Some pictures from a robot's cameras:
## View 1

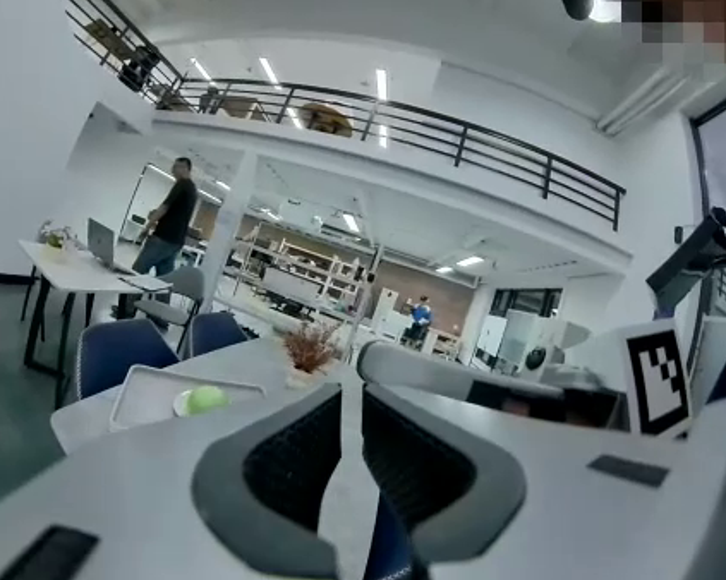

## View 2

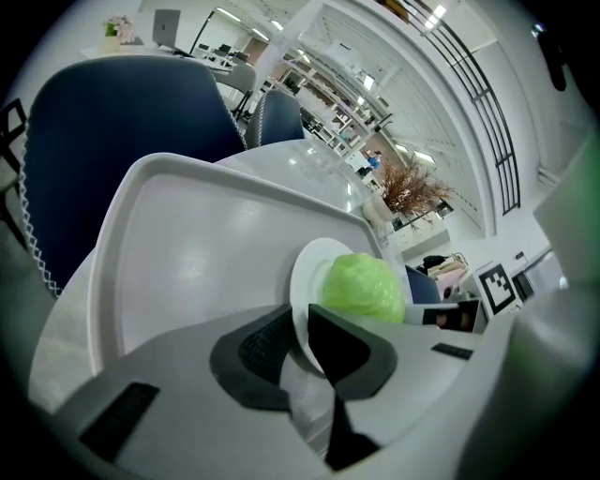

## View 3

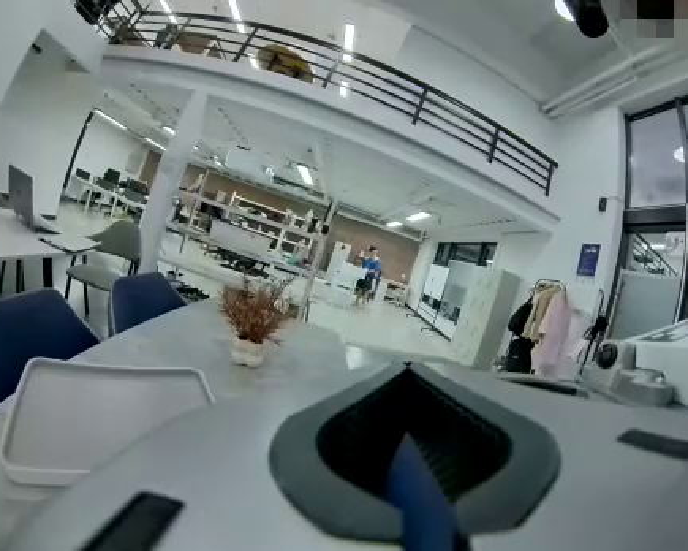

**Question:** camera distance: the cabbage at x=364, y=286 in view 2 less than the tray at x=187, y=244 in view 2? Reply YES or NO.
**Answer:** NO

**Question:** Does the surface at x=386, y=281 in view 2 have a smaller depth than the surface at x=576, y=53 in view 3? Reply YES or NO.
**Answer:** YES

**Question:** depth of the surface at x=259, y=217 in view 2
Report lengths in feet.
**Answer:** 0.5 ft

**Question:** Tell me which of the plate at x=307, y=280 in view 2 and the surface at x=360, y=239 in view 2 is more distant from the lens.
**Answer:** The surface at x=360, y=239 in view 2

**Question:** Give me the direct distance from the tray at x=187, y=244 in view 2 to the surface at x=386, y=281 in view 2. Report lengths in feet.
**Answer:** 0.6 ft

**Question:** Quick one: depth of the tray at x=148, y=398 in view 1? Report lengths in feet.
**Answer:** 1.6 ft

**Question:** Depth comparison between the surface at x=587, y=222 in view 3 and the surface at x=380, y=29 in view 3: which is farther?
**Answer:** The surface at x=380, y=29 in view 3

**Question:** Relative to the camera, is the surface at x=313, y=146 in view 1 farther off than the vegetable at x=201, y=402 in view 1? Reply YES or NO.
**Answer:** YES

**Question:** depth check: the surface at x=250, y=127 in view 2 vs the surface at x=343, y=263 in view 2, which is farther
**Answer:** The surface at x=250, y=127 in view 2

